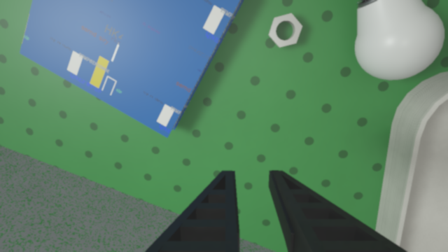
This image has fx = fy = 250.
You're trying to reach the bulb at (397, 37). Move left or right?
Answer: Right
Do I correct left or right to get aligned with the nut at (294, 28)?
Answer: Right
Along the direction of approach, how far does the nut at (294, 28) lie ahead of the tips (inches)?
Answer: About 3.6 in
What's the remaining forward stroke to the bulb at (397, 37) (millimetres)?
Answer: About 55 mm
